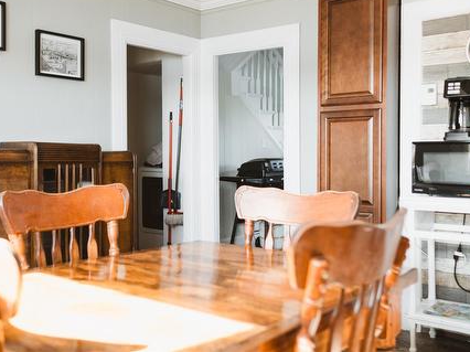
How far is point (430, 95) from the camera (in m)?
3.317
